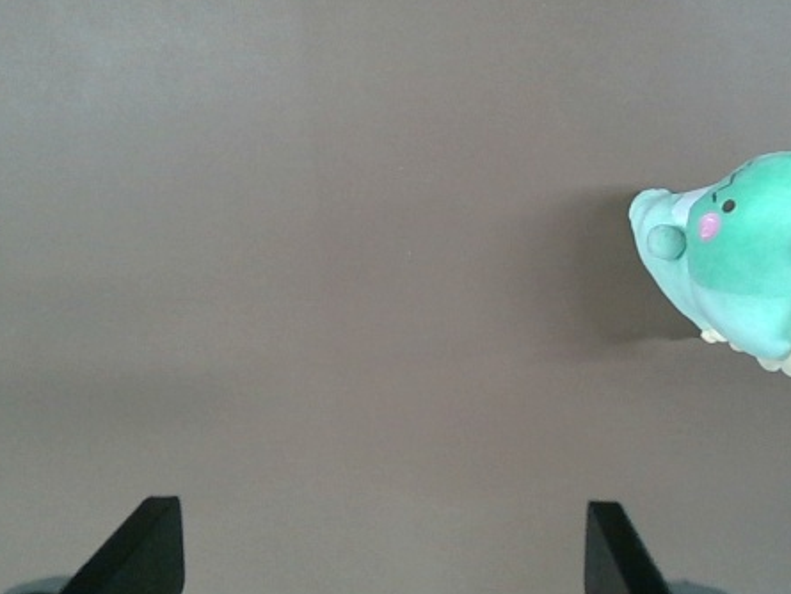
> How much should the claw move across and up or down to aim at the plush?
You'd go 19.9 cm right and 4.1 cm up.
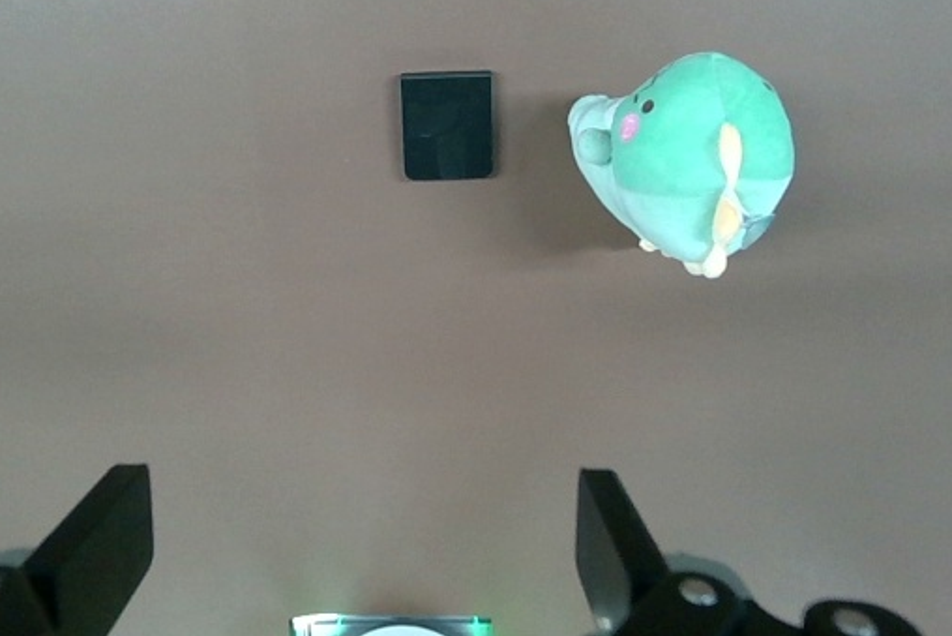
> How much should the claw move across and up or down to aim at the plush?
You'd go 16.4 cm right and 6.7 cm up.
